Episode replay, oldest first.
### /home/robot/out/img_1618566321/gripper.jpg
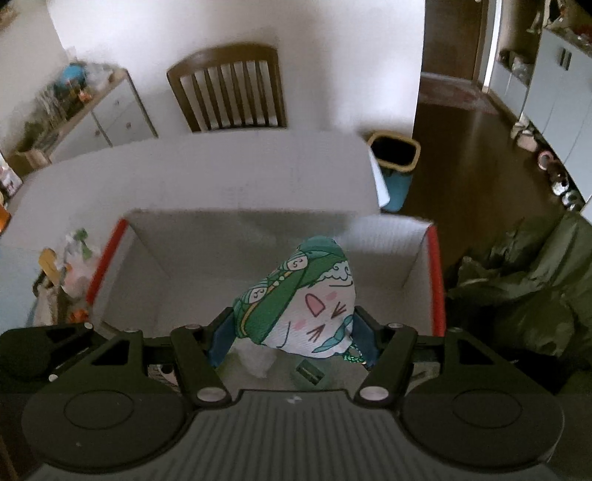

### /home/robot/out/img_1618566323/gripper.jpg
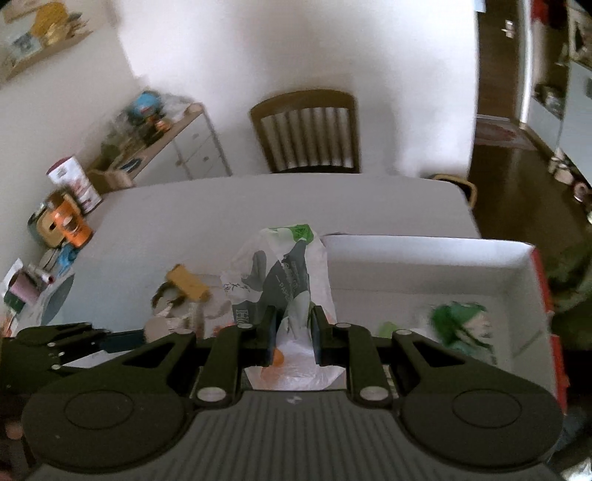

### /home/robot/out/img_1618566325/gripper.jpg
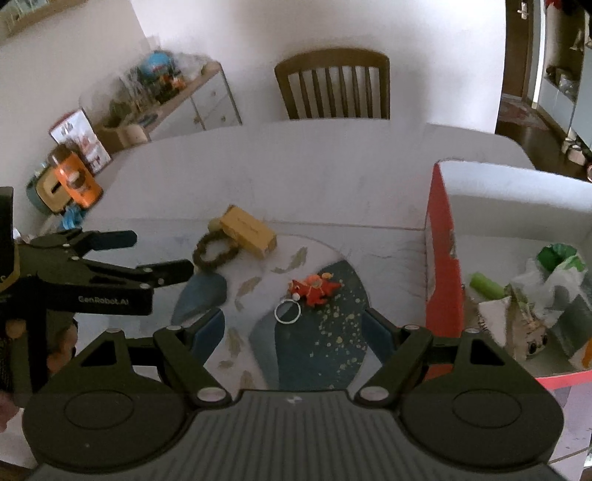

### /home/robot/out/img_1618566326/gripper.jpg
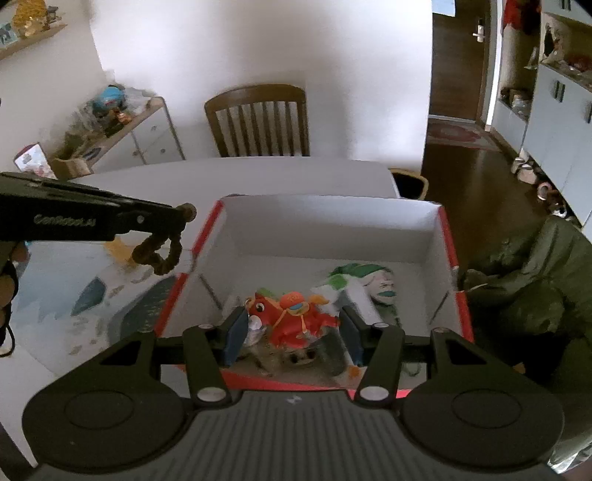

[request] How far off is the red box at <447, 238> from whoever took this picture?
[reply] 0.259 meters.
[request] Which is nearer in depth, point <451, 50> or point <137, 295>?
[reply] Point <137, 295>.
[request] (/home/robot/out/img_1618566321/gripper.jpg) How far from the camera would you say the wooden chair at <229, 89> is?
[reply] 0.886 meters.
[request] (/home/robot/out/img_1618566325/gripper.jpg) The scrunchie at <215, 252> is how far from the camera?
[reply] 0.352 meters.
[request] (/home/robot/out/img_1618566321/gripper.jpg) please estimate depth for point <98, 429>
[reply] 0.037 meters.
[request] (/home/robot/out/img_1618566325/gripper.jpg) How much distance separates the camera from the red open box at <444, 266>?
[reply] 0.204 meters.
